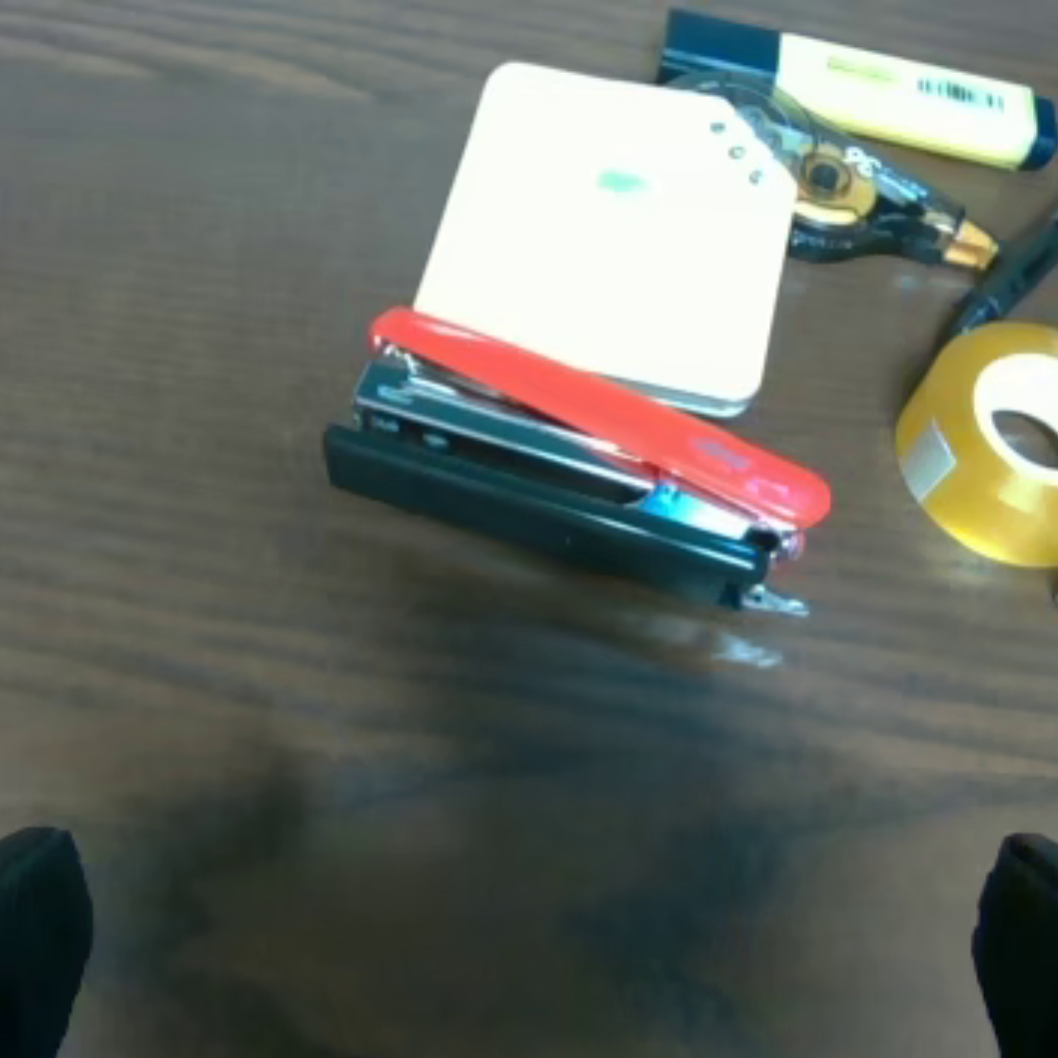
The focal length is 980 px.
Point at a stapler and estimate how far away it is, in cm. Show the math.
Location: (508, 445)
Endpoints: (355, 392), (801, 541)
Span in pixels = √((801 - 355)² + (541 - 392)²) = 470 px
Physical span ≈ 9.6 cm
Distance = focal length × physical span / span in pixels = 980 × 9.6 / 470 = 20.0 cm
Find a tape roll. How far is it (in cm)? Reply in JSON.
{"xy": [1035, 514], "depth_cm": 20.4}
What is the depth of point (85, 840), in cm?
17.2
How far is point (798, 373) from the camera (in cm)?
23.6
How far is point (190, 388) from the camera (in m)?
0.219
